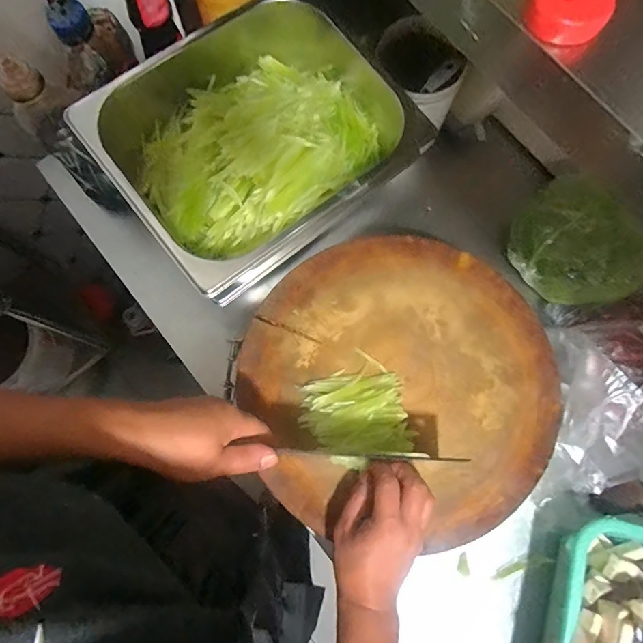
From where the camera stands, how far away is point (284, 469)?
1.565ft

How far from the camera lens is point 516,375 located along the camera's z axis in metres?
0.508

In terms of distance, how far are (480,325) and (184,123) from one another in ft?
1.403

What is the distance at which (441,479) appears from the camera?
480 millimetres

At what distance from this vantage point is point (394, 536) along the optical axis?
394 millimetres

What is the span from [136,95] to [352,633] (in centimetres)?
59.8

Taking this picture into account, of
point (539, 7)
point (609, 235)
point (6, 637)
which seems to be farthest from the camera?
point (609, 235)

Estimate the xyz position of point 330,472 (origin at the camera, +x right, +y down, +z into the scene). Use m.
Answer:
(0.010, 0.172, 0.473)

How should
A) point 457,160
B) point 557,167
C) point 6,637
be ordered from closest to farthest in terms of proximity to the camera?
point 6,637
point 557,167
point 457,160

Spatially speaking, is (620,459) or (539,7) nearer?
(539,7)

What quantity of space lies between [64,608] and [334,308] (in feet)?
1.309

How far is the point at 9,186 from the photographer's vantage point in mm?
821

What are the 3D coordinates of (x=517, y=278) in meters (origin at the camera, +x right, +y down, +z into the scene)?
(0.268, -0.058, 0.599)

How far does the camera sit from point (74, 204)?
0.794 meters

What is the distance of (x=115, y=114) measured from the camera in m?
0.482

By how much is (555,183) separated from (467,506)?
42.9cm

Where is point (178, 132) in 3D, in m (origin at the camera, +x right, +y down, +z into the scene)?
(-0.173, -0.226, 0.520)

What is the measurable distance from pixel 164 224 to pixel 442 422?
15.94 inches

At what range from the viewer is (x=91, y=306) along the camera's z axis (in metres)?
1.193

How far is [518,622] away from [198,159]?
0.678 meters

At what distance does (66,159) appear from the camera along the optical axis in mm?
527

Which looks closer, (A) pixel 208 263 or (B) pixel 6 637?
(B) pixel 6 637

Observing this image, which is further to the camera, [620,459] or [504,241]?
[504,241]
